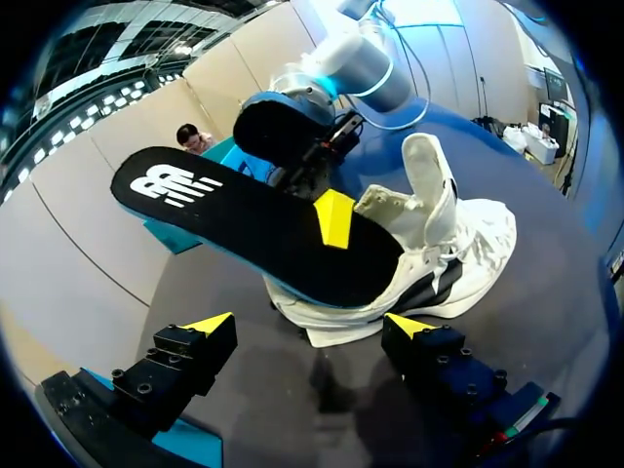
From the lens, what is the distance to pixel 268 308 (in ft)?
0.904

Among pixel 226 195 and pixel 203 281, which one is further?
pixel 203 281

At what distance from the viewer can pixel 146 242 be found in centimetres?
147.8

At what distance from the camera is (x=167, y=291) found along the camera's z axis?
0.416 m

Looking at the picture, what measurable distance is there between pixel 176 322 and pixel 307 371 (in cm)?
29.8

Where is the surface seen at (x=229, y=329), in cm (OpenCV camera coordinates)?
(-4.4, 4.9, 9.8)

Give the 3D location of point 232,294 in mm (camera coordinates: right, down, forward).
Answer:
(-130, 94, 321)

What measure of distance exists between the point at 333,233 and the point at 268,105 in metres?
0.127

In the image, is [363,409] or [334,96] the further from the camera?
[334,96]

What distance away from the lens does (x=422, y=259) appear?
0.133 m

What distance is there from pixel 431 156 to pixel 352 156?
14.99 inches

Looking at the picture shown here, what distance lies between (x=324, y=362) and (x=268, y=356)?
7.4 centimetres

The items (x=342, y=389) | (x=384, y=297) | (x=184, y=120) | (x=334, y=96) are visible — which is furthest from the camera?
(x=184, y=120)

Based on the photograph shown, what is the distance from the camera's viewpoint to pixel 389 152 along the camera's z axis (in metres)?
0.416

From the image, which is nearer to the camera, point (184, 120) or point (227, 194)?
point (227, 194)

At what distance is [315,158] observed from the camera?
0.577ft

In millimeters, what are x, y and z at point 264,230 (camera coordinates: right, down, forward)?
(-27, -5, 120)

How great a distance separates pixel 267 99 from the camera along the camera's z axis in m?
0.149

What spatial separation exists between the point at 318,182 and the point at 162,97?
2812 millimetres

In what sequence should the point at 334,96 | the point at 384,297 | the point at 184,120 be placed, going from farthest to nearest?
1. the point at 184,120
2. the point at 334,96
3. the point at 384,297

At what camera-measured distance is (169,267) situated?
19.12 inches

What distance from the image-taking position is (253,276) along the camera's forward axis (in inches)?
13.00

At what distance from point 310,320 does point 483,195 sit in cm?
32.0
